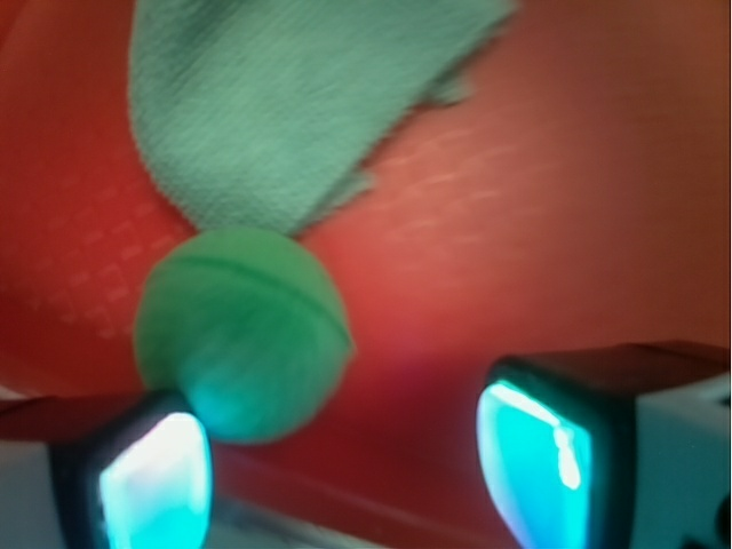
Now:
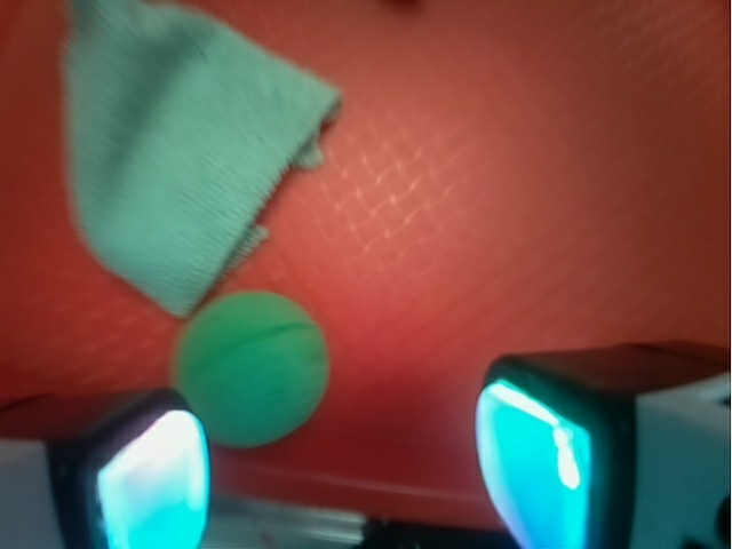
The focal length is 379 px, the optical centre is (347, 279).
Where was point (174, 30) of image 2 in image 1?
out of view
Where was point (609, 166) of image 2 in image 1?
out of view
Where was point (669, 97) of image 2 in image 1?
out of view
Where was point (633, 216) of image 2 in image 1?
out of view
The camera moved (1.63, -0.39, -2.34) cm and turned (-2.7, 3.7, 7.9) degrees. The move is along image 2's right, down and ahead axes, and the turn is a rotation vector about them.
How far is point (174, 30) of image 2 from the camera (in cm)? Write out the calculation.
Same point in image 1: out of view, so can't triangulate
Depth by eye ≈ 10.5 cm
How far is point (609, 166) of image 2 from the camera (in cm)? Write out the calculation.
Same point in image 1: out of view, so can't triangulate
Depth by eye ≈ 13.5 cm
